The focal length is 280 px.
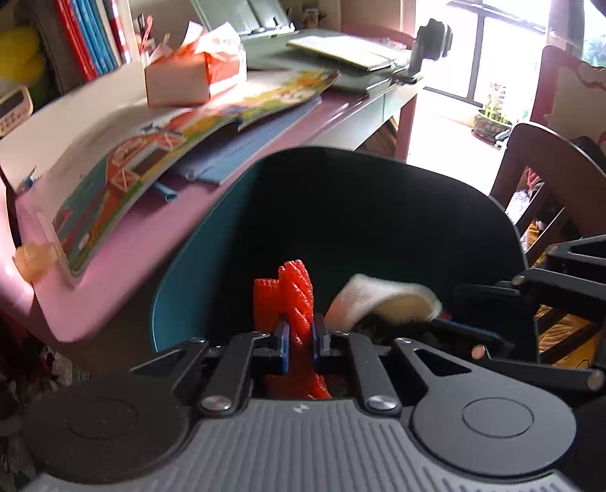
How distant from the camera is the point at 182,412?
0.05 metres

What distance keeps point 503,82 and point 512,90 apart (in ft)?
0.35

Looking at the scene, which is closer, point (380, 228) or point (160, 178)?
point (160, 178)

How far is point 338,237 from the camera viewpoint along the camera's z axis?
0.992 feet

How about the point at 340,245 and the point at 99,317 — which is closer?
the point at 99,317

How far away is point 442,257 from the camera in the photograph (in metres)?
0.26

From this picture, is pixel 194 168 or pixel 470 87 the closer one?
pixel 194 168

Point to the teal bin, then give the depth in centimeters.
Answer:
(197, 265), 17.7 centimeters

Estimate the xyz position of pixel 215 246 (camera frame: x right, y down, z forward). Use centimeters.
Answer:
(-6.1, -0.4, 19.8)

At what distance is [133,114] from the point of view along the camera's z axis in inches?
10.93

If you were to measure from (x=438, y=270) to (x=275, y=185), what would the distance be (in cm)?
18.4

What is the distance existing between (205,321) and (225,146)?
149mm

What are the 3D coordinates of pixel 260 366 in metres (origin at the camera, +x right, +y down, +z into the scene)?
(-0.014, 0.039, 0.092)

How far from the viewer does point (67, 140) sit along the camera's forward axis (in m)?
0.31

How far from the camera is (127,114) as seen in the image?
28.4cm

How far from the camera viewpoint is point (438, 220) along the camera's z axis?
0.25 meters

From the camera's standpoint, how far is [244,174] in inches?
8.29

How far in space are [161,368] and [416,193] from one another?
0.792 ft
